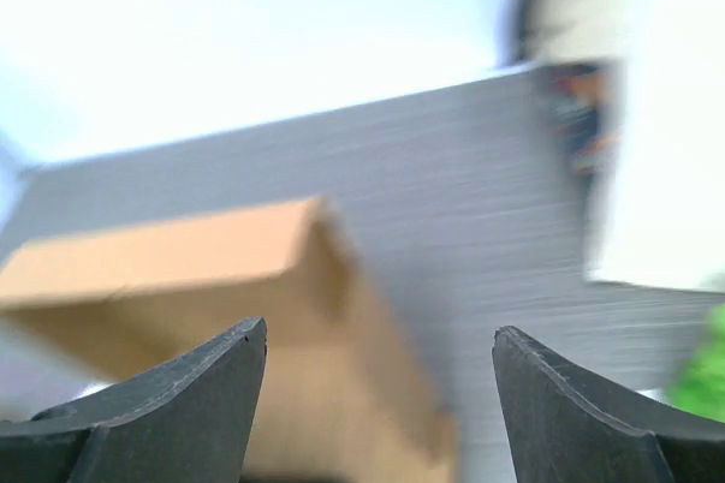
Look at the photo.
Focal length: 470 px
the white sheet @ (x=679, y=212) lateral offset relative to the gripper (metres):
right by 0.203
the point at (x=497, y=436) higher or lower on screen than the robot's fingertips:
lower
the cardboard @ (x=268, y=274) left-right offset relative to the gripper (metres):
left by 0.061
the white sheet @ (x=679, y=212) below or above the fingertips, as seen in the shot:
above
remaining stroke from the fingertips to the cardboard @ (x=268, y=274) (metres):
0.080
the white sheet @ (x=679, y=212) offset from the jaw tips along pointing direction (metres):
0.158
